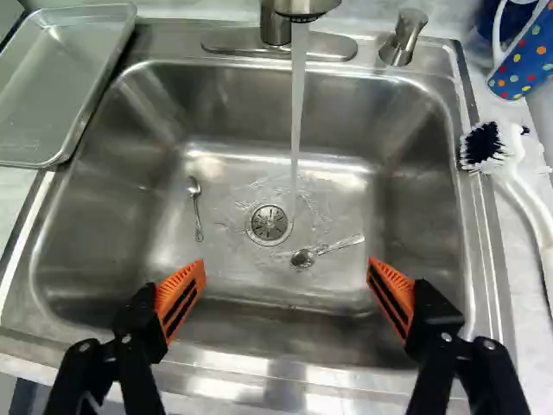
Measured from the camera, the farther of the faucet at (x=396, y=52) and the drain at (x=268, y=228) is the drain.
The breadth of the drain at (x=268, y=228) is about 9.9 cm.
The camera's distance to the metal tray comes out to 34.4 cm.
